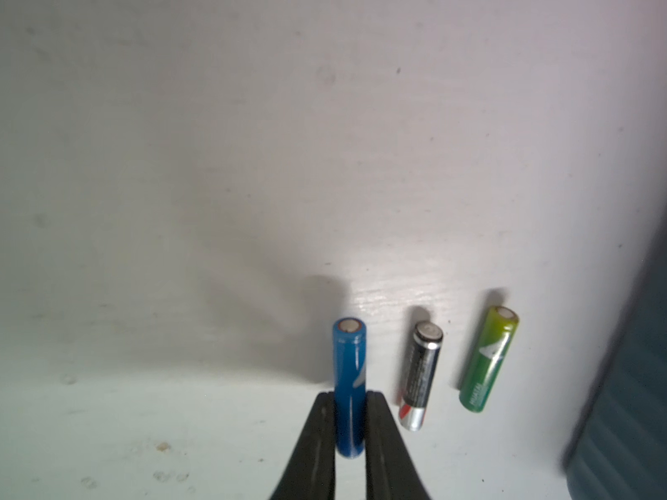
Q1. What's the range from the camera to the spot at (109, 361)?
1. 0.087 meters
2. 0.160 meters
3. 0.296 meters
4. 0.545 meters
A1. 1. 0.087 meters

Q2. Is the spot at (220, 104) less than 0.09 meters away from where the picture was taken?
1. Yes
2. No
A2. 1. Yes

Q3. Depth to the spot at (627, 312), please.
1. 0.189 meters
2. 0.114 meters
A3. 2. 0.114 meters

